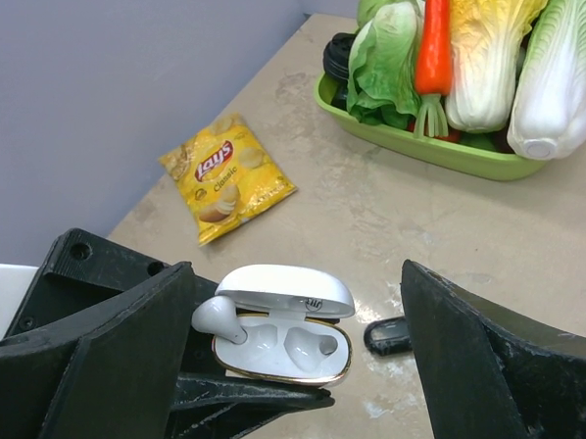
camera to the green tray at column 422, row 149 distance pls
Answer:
495 millimeters
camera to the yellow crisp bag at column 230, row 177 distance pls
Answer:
630 millimeters
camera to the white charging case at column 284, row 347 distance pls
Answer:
145 millimeters
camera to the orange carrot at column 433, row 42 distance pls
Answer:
428 millimeters
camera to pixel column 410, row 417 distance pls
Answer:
391 millimeters
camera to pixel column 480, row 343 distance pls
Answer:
81 millimeters
